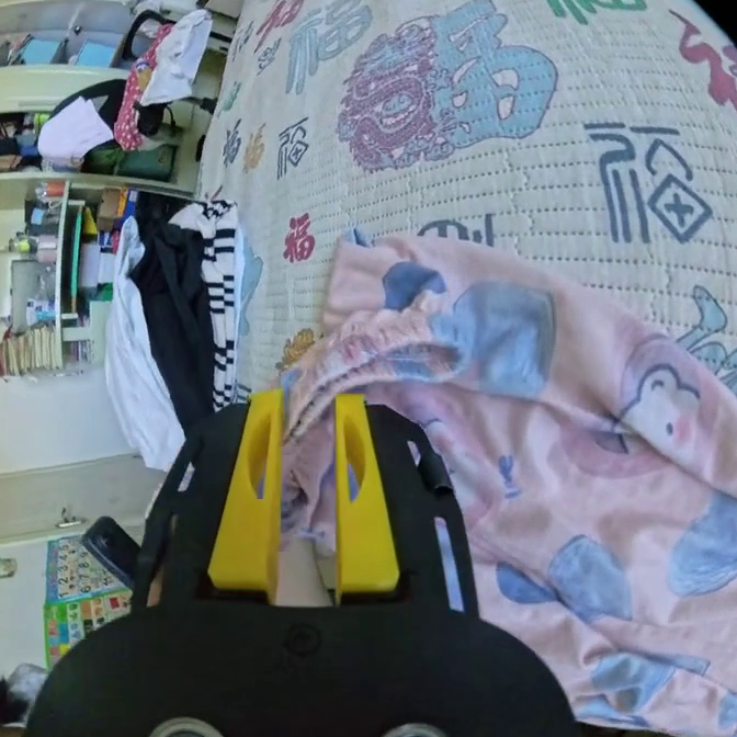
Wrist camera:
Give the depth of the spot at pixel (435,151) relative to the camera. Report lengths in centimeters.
~20.4 cm.

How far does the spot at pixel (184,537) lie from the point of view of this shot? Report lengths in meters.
~0.055 m.

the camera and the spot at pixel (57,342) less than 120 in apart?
Yep.

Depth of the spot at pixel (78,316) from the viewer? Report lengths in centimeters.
~144.3 cm.

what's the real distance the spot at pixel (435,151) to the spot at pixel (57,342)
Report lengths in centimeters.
~232.2 cm.

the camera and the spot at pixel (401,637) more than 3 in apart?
Nope.

